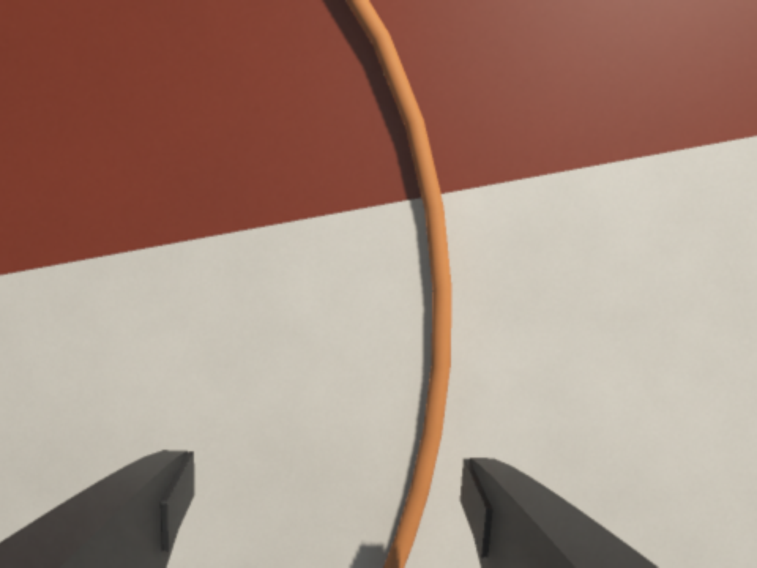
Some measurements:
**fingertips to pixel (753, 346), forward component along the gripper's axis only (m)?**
0.032 m or so.

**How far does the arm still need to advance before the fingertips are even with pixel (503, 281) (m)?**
0.044 m from the fingertips.

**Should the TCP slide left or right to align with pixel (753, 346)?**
I'm going with right.

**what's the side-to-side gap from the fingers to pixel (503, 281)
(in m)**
That's 0.054 m right.

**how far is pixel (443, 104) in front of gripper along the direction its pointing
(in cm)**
Pixel (443, 104) is 5.6 cm ahead.

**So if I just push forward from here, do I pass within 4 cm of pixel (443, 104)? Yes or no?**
no

